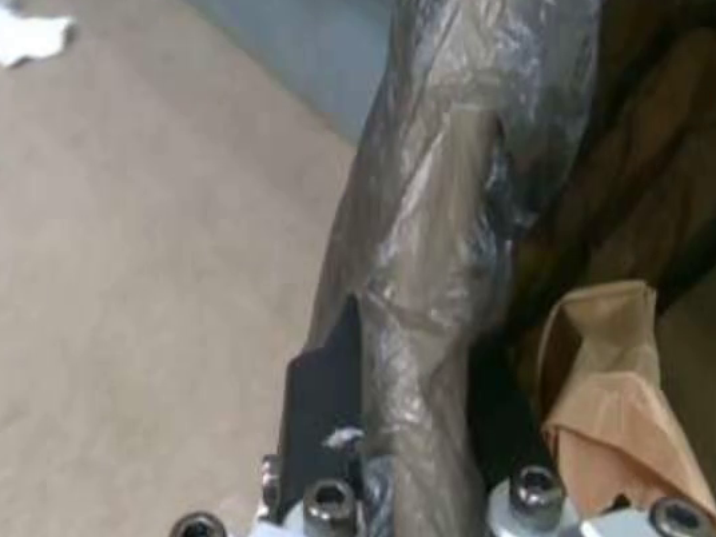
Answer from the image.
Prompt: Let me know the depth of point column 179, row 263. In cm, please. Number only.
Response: 69.7

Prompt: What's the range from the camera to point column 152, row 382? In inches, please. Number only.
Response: 24.0

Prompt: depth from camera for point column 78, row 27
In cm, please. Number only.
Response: 95.8

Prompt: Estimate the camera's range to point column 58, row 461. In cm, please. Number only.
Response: 55.8

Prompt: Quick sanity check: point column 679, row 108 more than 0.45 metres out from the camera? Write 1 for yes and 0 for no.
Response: 0

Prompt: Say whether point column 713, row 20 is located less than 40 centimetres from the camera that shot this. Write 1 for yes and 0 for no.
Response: 1

